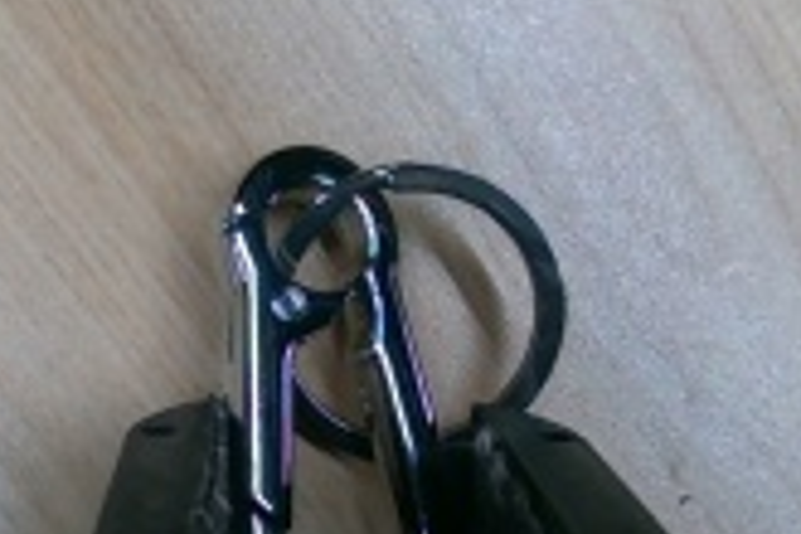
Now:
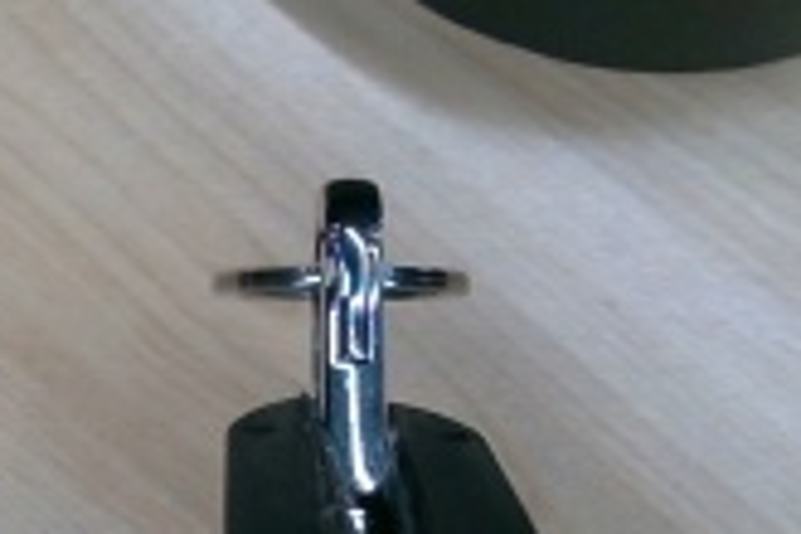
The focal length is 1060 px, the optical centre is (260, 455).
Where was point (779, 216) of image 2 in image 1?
out of view
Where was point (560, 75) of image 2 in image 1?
out of view
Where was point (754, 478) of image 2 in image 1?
out of view
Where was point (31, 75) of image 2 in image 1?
out of view
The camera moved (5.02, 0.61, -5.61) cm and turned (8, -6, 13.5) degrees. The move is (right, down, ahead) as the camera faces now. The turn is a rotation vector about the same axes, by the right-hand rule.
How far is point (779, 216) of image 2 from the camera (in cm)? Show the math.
Same point in image 1: out of view, so can't triangulate
Depth ~ 16.7 cm
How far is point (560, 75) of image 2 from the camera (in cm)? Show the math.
Same point in image 1: out of view, so can't triangulate
Depth ~ 16.7 cm
